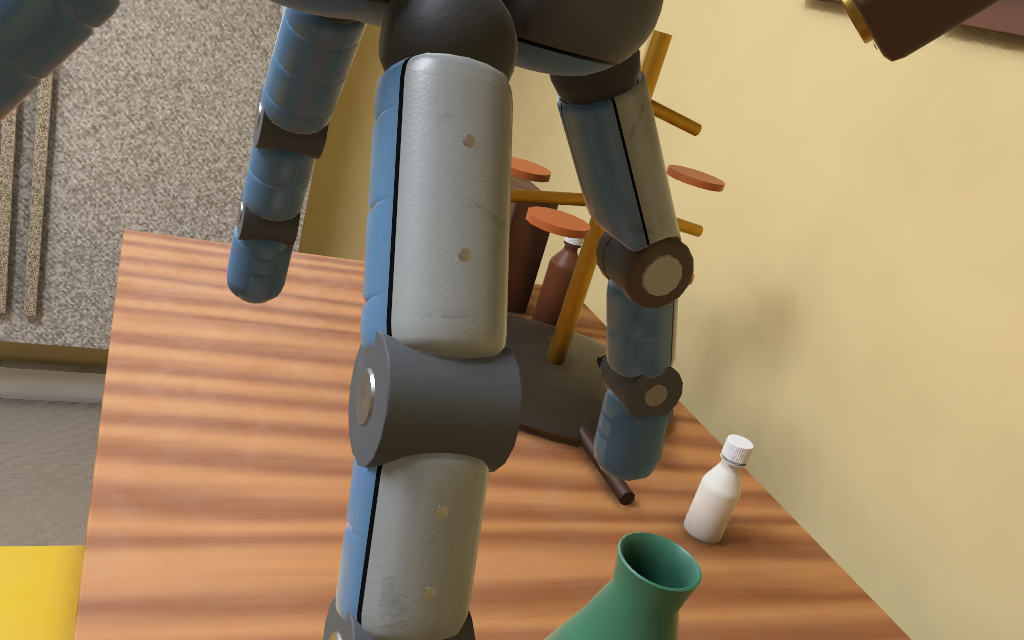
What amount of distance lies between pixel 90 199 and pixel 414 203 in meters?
1.98

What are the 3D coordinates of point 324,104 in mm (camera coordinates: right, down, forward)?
(-60, -69, 268)

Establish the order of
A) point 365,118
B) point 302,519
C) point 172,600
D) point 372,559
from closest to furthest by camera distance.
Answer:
point 372,559, point 172,600, point 302,519, point 365,118

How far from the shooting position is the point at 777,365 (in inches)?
42.29

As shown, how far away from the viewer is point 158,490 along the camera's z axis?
0.62 m

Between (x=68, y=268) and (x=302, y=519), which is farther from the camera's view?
(x=68, y=268)

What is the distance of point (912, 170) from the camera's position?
0.92 m

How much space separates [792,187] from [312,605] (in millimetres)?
803

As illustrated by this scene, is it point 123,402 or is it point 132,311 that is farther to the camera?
point 132,311

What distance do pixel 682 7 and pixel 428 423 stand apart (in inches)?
53.53

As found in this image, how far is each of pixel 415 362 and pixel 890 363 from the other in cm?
90.4

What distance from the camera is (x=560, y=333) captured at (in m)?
0.96

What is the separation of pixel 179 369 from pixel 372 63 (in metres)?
1.47

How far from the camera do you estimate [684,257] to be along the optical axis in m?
0.24

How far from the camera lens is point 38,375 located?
210.7 cm

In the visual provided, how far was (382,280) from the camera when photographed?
12.8 cm

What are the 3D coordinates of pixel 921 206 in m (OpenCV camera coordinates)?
(0.440, -0.122, 0.902)

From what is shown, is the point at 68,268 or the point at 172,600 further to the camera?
the point at 68,268

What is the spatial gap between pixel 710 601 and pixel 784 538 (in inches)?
6.26

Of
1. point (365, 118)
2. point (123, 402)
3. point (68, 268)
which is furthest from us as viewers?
point (365, 118)

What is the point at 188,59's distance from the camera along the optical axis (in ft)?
5.93

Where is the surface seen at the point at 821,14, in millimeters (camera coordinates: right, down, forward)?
(392, -387, 1066)

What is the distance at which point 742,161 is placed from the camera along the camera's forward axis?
1176 mm
